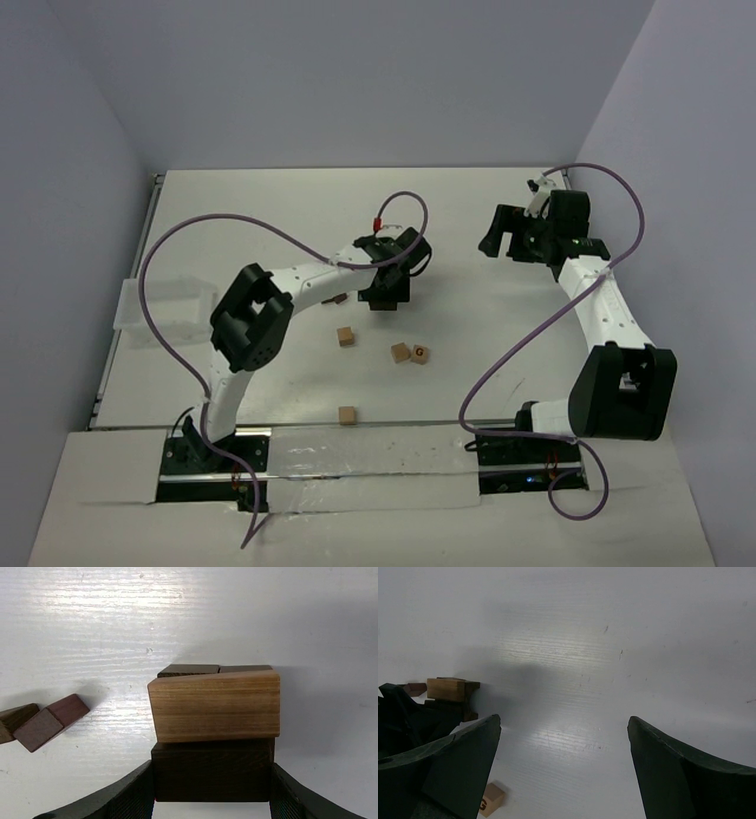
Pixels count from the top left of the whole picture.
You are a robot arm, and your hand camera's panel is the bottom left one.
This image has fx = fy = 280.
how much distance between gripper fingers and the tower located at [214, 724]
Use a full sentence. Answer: The distance separating the tower located at [214, 724] from the fingertips is 30mm.
